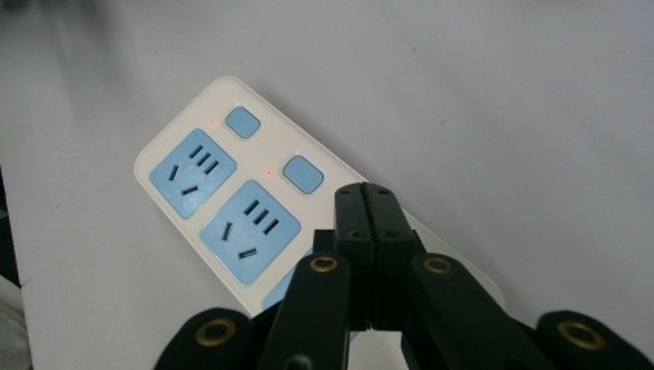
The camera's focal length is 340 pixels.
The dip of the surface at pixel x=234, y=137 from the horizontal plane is 1°.
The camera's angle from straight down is 23°.
